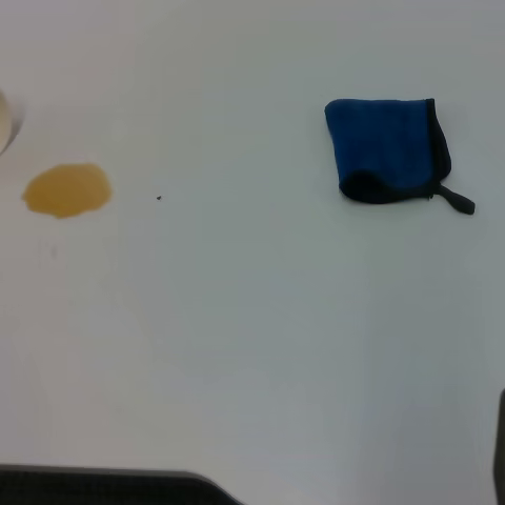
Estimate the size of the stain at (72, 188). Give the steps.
Physical size ≈ 7.5 cm
Edge pixels: (26, 202), (107, 178)
Size in the image = √((107 - 26)² + (202 - 178)²) = 84 px
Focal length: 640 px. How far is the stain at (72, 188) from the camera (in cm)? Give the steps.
Depth = focal length × physical size / size in the image = 640 × 7.5 / 84 = 57.1 cm
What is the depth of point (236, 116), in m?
0.648
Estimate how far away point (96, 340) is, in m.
0.519
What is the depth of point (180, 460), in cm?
46.9
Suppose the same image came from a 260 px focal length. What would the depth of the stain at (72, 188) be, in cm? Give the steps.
Depth = focal length × physical size / size in the image = 260 × 7.5 / 84 = 23.2 cm
